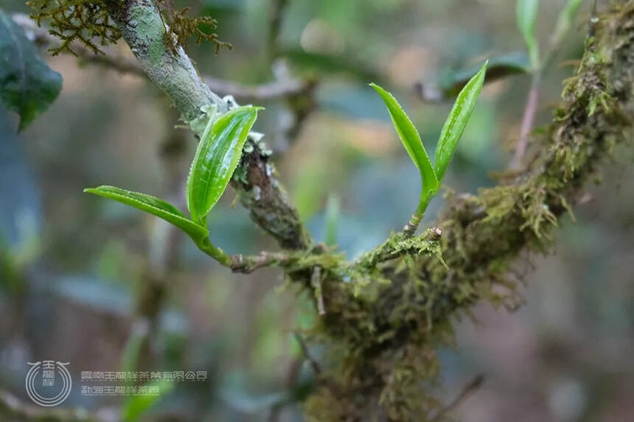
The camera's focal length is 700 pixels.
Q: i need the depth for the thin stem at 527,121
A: about 21.0 cm
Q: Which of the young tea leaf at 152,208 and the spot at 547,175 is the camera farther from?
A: the spot at 547,175
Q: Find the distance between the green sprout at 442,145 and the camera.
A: about 15.2 cm
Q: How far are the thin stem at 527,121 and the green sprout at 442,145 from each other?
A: about 7.0 cm
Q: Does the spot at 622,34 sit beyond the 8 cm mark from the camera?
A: yes
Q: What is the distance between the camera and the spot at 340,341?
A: about 19.7 cm
